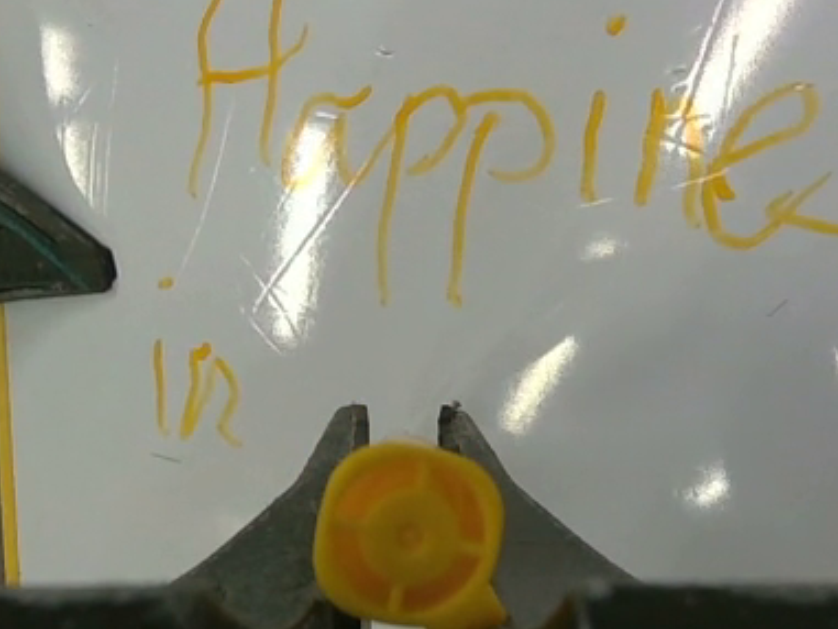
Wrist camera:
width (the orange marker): 1.7cm
